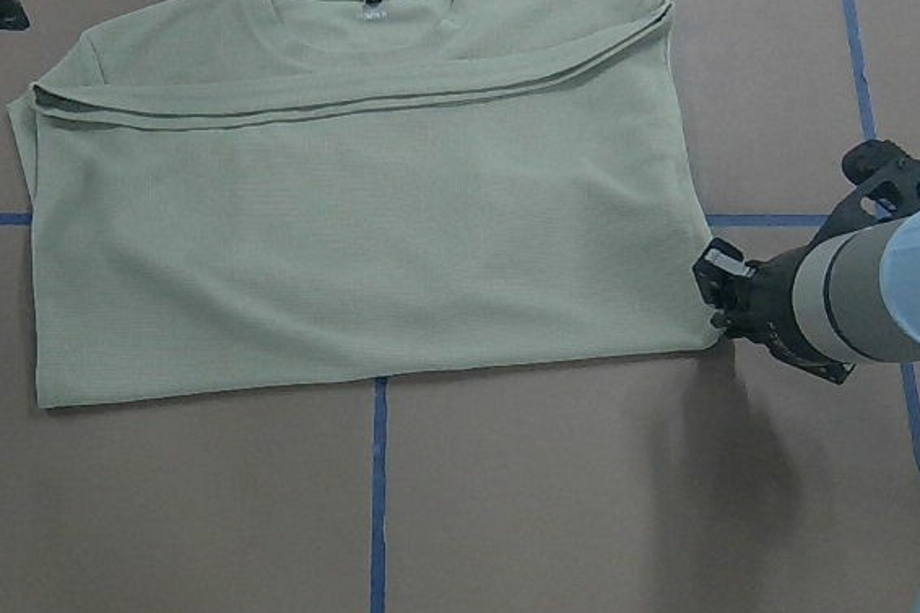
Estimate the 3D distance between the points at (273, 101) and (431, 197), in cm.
15.5
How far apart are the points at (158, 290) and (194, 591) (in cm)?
22.4
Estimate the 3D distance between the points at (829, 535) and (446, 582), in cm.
27.8
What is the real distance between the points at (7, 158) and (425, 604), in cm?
48.6
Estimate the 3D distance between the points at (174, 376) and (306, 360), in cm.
9.8
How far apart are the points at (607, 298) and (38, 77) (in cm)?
49.6
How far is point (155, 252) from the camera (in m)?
0.847
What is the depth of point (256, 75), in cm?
93.4
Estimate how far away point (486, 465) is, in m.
0.829
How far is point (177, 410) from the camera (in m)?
0.845
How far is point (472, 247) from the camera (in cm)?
86.5
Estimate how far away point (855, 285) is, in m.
0.583
